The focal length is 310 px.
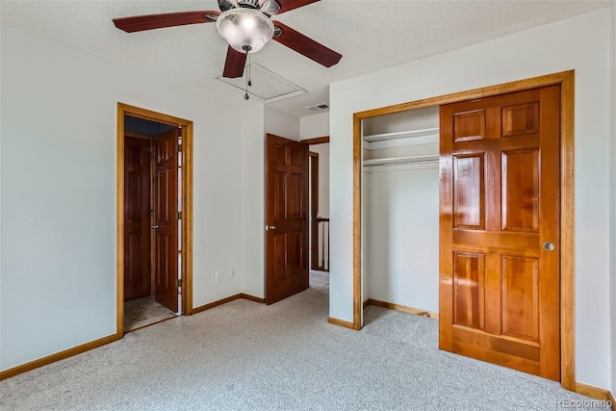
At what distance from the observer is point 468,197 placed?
2420 mm

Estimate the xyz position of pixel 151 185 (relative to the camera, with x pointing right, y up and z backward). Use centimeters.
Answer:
(-202, 26, -398)

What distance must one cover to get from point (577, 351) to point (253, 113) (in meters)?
3.70

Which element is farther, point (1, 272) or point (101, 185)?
point (101, 185)

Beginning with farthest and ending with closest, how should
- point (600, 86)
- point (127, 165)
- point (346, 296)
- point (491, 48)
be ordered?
point (127, 165)
point (346, 296)
point (491, 48)
point (600, 86)

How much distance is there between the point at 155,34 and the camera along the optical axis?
2.21m

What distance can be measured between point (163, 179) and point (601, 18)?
3991 millimetres

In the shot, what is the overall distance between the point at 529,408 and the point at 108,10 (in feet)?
11.5

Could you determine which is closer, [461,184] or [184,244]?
[461,184]

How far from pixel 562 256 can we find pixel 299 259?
2.83 meters

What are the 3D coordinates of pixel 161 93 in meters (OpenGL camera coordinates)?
(-1.44, 1.09, -3.03)

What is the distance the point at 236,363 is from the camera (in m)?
2.31

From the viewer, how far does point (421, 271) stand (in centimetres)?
334

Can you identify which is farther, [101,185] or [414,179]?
[414,179]

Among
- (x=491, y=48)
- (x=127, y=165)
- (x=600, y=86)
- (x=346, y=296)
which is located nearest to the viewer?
(x=600, y=86)

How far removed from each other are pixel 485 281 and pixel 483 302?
6.5 inches

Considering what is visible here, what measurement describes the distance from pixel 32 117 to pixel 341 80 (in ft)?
8.26

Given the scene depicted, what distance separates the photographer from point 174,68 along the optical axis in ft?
9.23

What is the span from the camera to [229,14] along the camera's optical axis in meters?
1.39

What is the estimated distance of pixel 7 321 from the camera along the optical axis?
2121mm

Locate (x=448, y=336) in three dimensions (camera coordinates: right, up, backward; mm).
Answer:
(1143, -1068, -2520)

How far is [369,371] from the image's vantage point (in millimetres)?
2221

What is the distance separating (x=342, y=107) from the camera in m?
3.03
